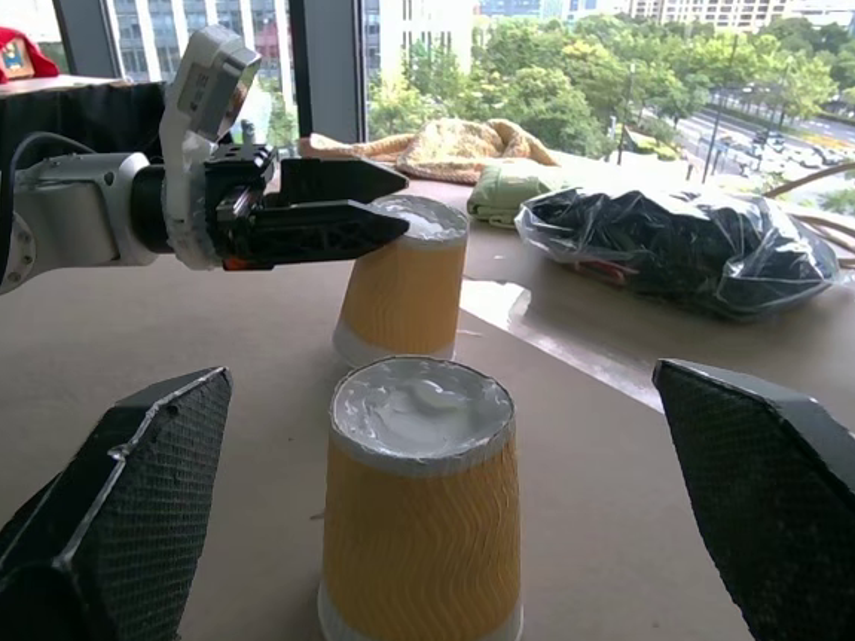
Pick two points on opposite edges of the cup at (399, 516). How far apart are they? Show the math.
Physical size ~ 5.8 cm
Edge pixels: (326, 516), (518, 516)
Size in pixels = 518 - 326 = 192 px
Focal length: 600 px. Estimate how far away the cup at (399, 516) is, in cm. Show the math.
Distance from the camera = focal length * physical size / size in pixels = 600 * 5.8 / 192 = 18.1 cm
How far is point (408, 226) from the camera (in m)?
0.30
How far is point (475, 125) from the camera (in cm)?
75.5
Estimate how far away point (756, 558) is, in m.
0.07
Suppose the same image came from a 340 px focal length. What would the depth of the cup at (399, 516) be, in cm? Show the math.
Distance from the camera = focal length * physical size / size in pixels = 340 * 5.8 / 192 = 10.3 cm
